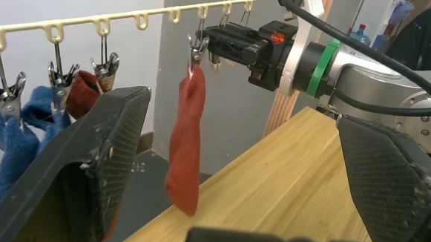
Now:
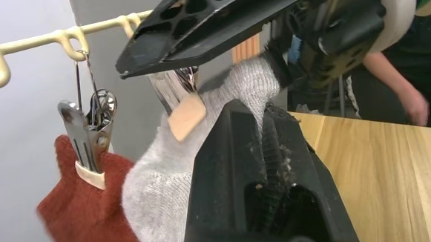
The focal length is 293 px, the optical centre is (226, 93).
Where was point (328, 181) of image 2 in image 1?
on the gripper
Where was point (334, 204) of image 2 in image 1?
on the gripper
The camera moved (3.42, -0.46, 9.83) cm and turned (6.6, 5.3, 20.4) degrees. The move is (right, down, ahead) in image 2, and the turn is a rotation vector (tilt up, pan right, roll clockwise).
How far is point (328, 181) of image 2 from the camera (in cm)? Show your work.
Match in image 1: it moves with the camera, so can't triangulate
Depth by eye ≈ 7.2 cm
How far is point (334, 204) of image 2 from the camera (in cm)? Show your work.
Match in image 1: it moves with the camera, so can't triangulate
Depth by eye ≈ 6.7 cm
